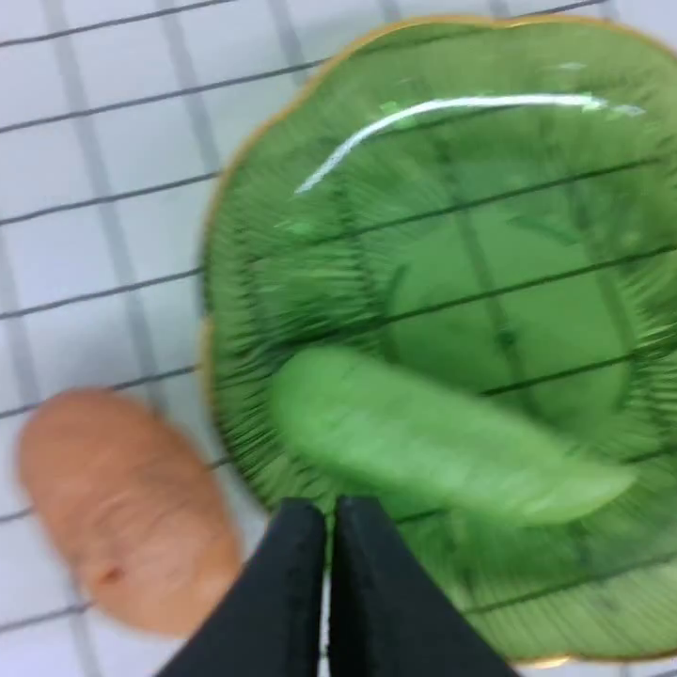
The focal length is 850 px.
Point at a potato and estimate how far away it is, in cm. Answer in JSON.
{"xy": [123, 492], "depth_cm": 26.7}
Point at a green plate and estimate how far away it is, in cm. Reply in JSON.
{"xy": [511, 214], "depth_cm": 35.9}
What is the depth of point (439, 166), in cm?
36.0
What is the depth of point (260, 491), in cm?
29.6
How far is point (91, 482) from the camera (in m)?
0.267
